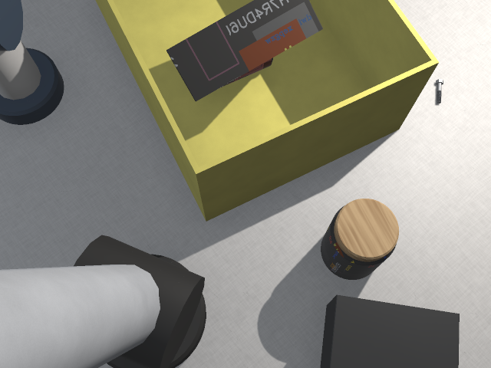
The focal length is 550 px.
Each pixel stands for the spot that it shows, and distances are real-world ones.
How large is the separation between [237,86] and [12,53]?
29.9cm

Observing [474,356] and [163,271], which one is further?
[474,356]

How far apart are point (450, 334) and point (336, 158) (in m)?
0.271

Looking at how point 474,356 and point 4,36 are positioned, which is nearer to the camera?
point 4,36

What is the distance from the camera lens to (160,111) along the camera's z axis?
0.636m

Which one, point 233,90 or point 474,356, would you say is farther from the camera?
point 233,90

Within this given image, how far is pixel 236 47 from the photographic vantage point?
25.09 inches

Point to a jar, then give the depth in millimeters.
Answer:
[359, 238], 610 millimeters

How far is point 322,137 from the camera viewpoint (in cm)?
65.7

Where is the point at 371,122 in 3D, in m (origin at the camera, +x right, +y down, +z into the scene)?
(0.158, -0.077, 0.693)

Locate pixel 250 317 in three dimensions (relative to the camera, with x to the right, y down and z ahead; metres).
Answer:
(0.006, 0.166, 0.687)

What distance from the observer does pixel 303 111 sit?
2.576 feet

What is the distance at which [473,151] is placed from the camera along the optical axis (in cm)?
76.8

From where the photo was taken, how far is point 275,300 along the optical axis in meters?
0.695

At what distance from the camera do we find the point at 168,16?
841mm

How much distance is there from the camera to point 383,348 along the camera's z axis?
596mm

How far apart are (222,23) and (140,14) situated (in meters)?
0.263

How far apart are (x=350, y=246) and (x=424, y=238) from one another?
0.167m
